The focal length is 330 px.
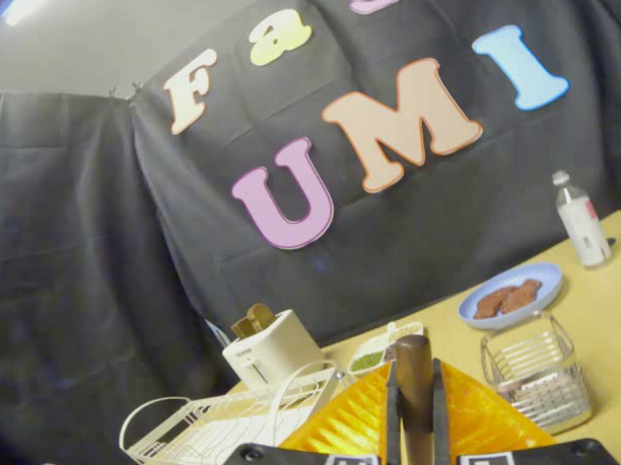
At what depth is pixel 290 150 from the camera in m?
0.977

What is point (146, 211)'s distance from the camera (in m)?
1.149

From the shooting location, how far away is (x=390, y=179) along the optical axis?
2.867 ft

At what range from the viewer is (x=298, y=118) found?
958 millimetres

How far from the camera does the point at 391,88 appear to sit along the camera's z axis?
0.840 meters

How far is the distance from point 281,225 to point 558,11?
113.6cm

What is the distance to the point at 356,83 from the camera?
2.890 ft

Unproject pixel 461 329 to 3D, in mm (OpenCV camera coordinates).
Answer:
(266, 209, 539)

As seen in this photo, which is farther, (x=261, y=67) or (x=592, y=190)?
(x=261, y=67)

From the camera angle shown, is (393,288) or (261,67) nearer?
(393,288)

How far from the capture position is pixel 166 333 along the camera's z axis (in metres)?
1.043

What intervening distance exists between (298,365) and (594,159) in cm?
88.1

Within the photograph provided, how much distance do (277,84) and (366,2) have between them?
17.14 inches

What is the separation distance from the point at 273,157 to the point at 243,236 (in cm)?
29.8

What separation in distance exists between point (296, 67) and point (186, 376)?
1226 mm

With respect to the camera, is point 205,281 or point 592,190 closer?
point 592,190

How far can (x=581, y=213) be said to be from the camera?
15.78 inches

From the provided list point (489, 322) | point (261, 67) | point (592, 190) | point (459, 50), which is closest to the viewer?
point (489, 322)

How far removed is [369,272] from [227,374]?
27.89 inches

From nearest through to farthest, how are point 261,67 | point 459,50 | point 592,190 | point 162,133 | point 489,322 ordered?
point 489,322 < point 592,190 < point 459,50 < point 261,67 < point 162,133

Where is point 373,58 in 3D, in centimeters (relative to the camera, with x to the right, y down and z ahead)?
(14.4, -59.4, 85.0)

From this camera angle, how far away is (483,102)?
2.428 feet

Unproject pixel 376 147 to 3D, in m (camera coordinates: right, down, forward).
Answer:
(0.172, -0.270, 0.876)
